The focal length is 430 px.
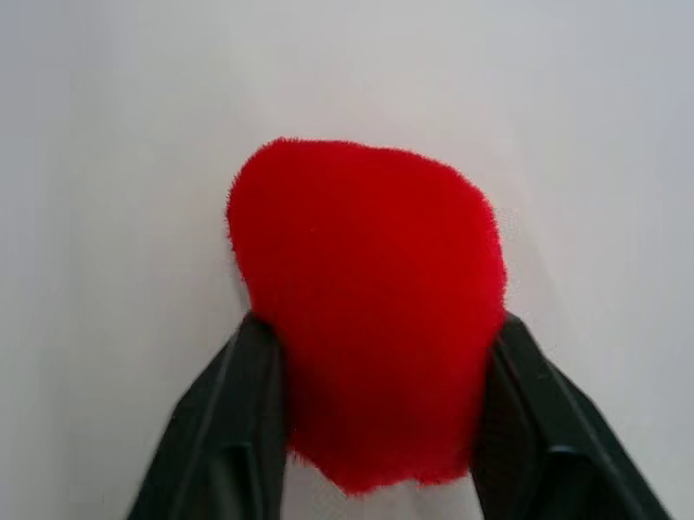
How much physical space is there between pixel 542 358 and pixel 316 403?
0.037 meters

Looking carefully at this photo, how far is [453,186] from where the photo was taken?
84 mm

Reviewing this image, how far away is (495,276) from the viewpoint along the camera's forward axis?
2.98 inches

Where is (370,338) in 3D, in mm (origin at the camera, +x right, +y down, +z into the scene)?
(4, 12, 65)

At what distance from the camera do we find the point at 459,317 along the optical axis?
0.066 meters

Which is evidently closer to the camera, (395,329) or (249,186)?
(395,329)

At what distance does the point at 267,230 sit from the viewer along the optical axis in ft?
0.273

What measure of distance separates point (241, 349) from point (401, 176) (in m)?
0.044

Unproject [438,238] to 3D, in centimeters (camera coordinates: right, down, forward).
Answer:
(1.6, -0.3, 7.3)

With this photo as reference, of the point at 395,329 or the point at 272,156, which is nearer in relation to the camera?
the point at 395,329

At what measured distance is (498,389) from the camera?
0.064 meters

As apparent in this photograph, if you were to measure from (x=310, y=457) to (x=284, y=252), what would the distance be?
40mm

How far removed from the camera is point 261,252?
0.083 metres

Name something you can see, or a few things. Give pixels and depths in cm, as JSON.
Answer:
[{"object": "red plush toy", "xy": [370, 303], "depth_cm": 6.5}]

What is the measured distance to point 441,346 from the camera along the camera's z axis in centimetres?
6.4

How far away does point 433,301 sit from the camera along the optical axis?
6.5cm
